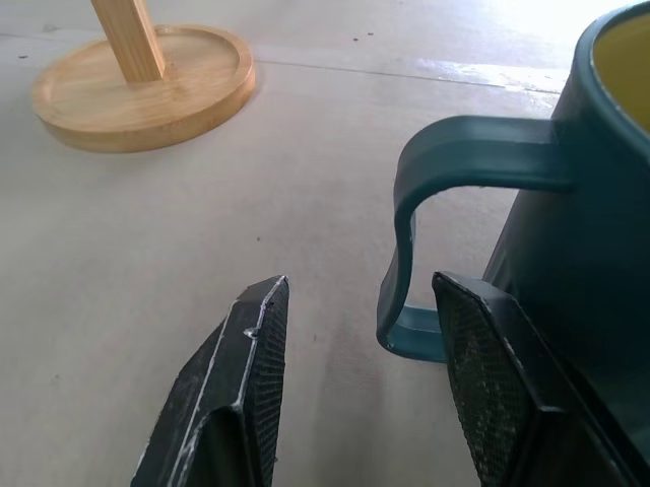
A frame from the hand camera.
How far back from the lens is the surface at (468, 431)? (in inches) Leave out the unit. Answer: 3.2
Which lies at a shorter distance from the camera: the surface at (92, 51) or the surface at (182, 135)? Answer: surface at (182, 135)
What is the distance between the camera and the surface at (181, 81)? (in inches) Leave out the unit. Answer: 9.0
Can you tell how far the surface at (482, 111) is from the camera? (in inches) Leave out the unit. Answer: 8.3
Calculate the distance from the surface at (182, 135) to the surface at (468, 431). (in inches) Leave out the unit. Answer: 7.3
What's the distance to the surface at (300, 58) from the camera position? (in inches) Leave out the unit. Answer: 10.2
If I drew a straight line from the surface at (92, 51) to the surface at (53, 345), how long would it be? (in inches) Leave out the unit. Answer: 8.2
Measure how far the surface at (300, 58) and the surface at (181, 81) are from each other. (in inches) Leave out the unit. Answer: 3.1
